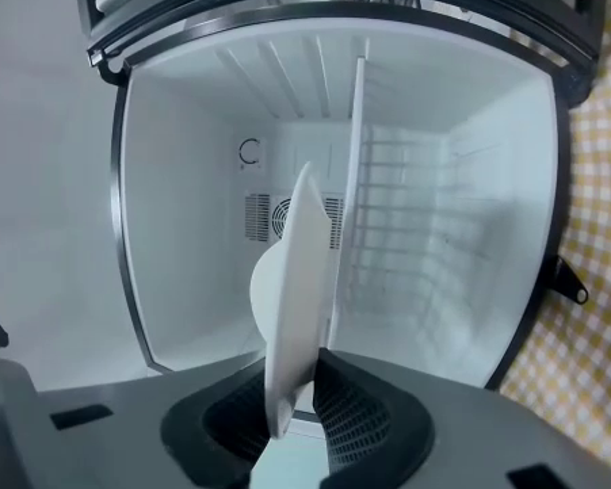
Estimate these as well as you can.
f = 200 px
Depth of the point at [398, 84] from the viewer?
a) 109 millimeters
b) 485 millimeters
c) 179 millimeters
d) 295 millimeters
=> c)
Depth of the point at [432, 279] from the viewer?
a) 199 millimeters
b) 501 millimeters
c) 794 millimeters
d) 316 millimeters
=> d)
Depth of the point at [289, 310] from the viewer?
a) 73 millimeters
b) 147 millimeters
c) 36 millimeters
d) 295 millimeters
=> a)
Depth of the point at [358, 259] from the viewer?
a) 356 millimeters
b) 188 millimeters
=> a)
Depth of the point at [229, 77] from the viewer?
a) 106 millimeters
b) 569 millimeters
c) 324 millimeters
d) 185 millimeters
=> d)
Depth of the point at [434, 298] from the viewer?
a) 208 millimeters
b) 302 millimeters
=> b)
